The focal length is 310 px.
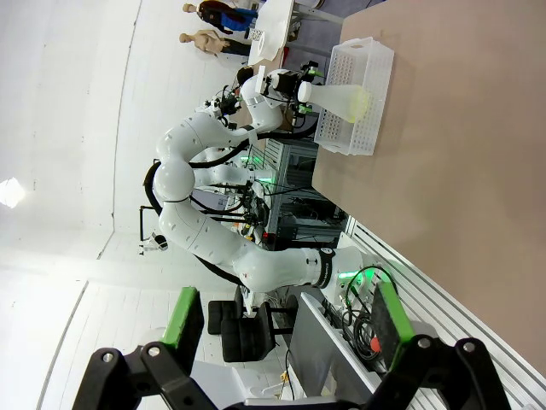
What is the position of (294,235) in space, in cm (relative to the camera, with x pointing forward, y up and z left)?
(221.4, -18.5, -14.8)

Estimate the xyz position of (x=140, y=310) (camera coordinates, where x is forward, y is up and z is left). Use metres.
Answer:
(3.055, -1.109, 1.472)

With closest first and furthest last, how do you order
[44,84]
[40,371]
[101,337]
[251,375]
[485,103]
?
1. [485,103]
2. [251,375]
3. [40,371]
4. [101,337]
5. [44,84]

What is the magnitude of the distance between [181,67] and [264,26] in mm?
2700

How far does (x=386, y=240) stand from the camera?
2.103 feet

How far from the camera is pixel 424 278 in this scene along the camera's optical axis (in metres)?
0.676

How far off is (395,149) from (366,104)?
125mm

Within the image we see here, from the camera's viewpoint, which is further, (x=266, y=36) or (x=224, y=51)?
(x=224, y=51)

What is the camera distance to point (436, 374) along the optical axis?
0.089 meters

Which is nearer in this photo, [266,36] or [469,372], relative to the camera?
[469,372]

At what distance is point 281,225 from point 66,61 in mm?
4184

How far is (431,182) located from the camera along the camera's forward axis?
1.722ft

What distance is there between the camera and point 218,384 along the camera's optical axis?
1220 millimetres

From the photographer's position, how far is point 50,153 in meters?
3.884

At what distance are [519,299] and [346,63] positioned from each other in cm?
73.3

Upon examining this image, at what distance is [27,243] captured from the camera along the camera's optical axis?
3.597m

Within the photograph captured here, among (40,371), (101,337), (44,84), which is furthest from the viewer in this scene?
(44,84)

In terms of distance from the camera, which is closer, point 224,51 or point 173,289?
point 173,289

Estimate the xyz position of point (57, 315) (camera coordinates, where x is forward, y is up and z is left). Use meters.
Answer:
(2.565, -1.123, 2.295)

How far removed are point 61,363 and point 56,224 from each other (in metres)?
2.966

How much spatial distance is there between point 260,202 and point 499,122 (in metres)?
1.812

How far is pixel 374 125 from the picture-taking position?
690 millimetres

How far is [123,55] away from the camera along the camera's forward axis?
3.825 m
